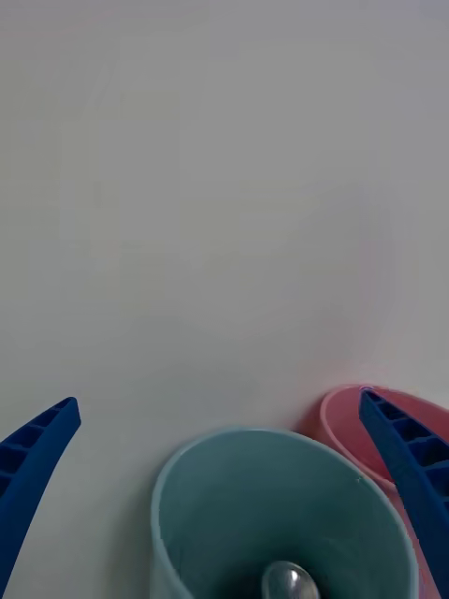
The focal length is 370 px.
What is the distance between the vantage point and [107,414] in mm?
240

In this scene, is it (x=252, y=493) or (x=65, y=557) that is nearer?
(x=65, y=557)

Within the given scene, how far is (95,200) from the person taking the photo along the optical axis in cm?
19.4

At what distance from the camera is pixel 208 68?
0.21 m

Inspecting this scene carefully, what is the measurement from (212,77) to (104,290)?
0.453ft

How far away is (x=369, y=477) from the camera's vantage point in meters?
0.27

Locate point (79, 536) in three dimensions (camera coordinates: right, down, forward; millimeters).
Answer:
(-103, 169, 261)

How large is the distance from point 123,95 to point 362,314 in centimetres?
29.2

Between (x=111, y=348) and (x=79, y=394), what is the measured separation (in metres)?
0.03

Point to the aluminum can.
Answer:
(286, 583)

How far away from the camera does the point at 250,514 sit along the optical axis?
1.003 ft

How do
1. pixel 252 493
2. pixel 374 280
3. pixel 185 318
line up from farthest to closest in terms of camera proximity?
pixel 374 280 > pixel 252 493 > pixel 185 318

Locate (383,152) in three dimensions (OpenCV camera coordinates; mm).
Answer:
(136, -127, 310)

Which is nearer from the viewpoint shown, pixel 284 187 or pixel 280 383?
pixel 284 187

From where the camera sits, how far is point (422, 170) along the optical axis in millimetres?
347

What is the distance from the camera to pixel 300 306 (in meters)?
0.31

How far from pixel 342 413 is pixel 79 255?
311 mm

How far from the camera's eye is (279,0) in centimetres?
22.1
